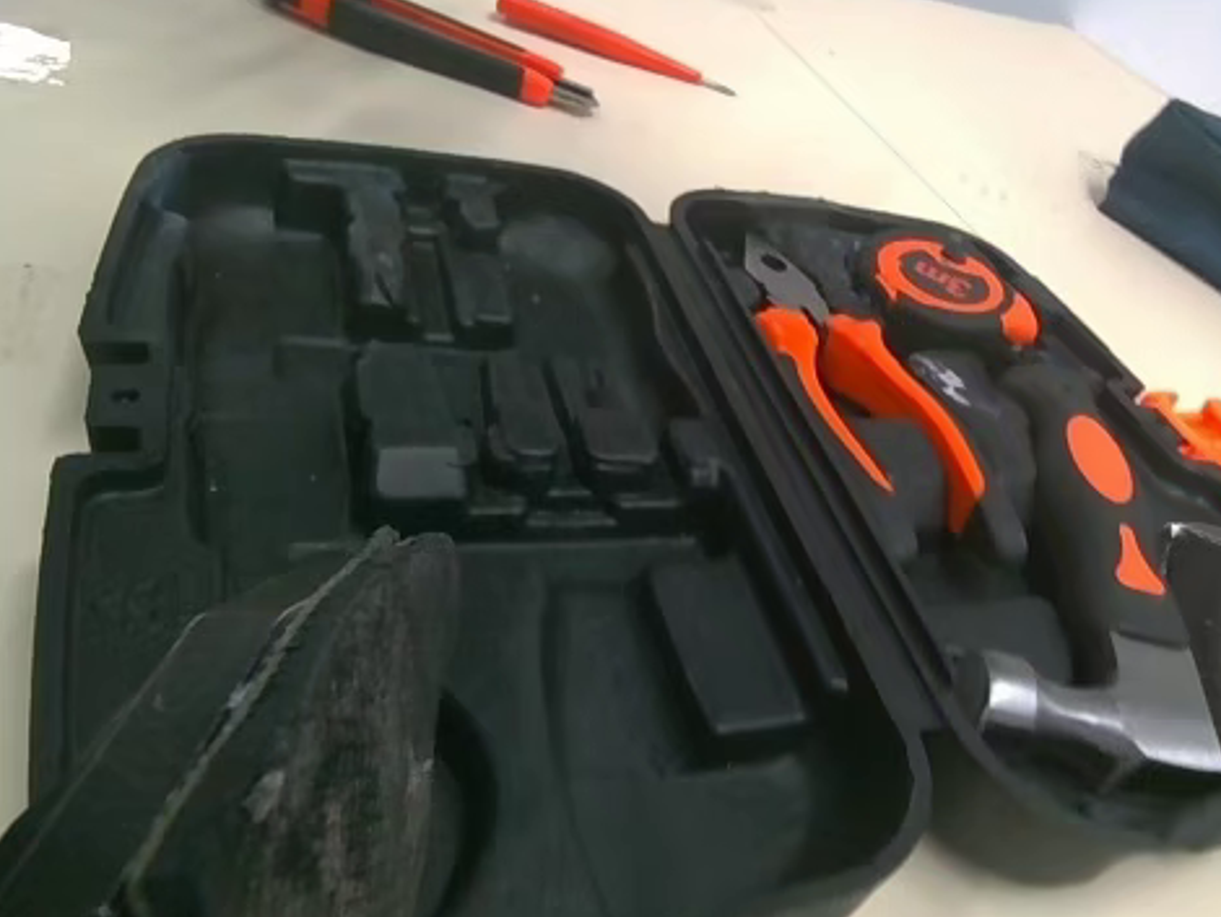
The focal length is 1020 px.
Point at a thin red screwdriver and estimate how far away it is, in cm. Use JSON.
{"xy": [604, 40], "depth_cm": 50.8}
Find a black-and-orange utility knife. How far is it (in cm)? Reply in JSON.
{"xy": [411, 29], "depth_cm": 42.8}
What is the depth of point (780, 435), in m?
0.26
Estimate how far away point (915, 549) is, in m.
0.25
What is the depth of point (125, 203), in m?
0.25
